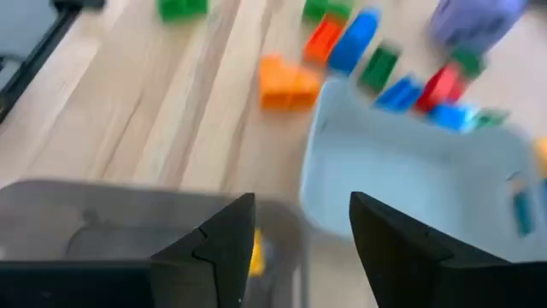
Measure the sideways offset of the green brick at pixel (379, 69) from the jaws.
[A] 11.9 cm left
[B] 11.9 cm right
[B] 11.9 cm right
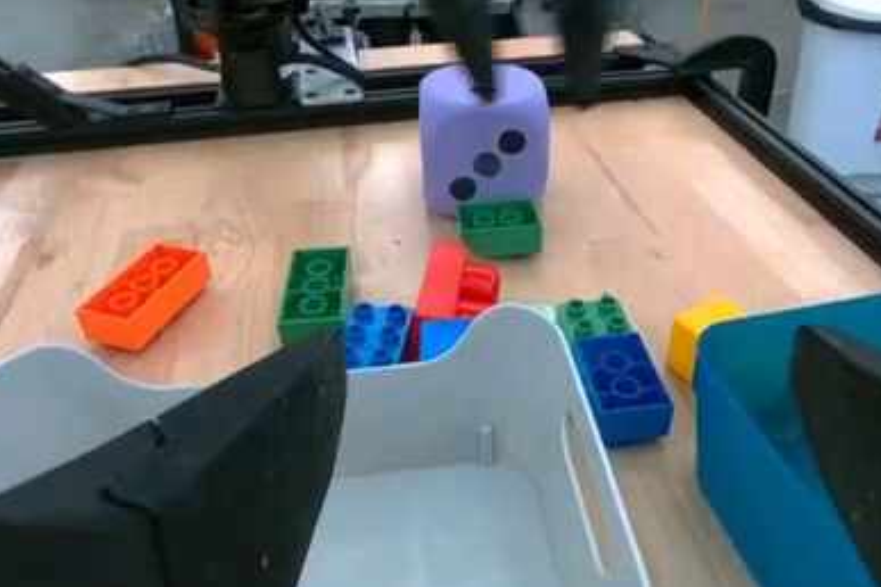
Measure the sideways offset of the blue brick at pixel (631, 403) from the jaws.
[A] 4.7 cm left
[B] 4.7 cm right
[B] 4.7 cm right
